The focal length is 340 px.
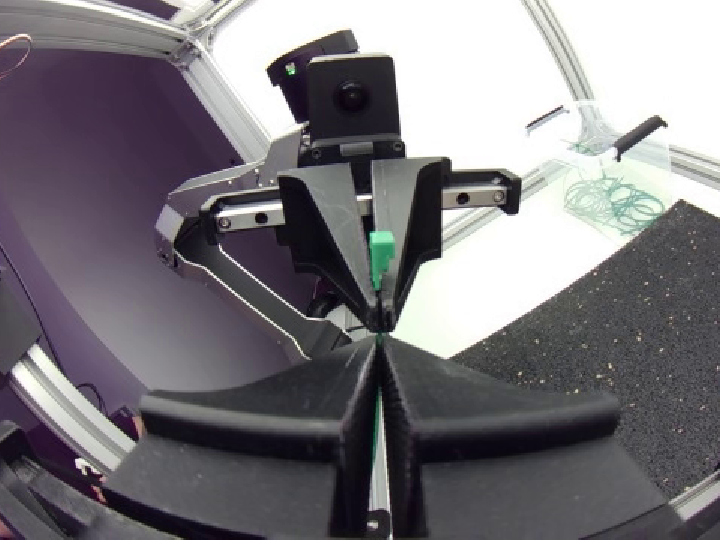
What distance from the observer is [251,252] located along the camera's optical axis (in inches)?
98.37

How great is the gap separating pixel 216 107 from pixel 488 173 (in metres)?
0.694

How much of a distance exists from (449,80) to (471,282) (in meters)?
0.448

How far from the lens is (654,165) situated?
37.6 cm

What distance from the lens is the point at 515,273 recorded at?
0.564m

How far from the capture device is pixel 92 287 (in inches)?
45.10

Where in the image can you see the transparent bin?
[600,150]

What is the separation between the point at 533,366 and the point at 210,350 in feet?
5.401

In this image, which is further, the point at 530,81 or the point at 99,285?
the point at 99,285

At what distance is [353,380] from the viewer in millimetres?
65

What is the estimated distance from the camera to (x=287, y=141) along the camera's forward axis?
0.744 feet

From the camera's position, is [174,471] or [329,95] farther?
[329,95]

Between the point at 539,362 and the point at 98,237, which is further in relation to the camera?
the point at 98,237

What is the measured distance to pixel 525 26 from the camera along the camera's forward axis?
580 millimetres

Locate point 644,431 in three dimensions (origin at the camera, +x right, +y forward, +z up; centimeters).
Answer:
(27.3, 21.8, -16.5)

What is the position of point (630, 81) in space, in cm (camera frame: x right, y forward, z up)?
(55.3, 45.3, 38.4)

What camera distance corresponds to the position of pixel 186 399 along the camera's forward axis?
41 mm

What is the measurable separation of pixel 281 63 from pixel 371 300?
192mm
